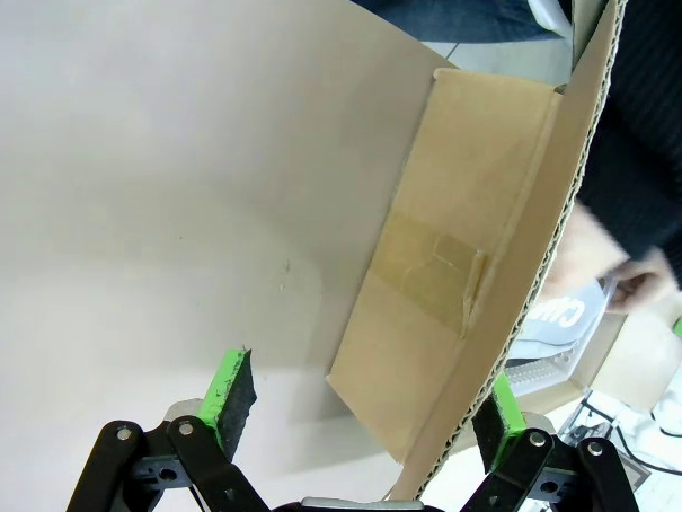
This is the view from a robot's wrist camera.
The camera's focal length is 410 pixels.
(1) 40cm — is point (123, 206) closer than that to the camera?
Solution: yes
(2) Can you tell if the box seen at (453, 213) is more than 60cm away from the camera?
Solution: no
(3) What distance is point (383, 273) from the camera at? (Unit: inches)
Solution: 11.2in
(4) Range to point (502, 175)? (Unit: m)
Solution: 0.208m
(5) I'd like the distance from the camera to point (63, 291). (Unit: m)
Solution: 0.195m
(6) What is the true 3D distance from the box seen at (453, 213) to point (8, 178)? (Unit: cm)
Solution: 25.0cm
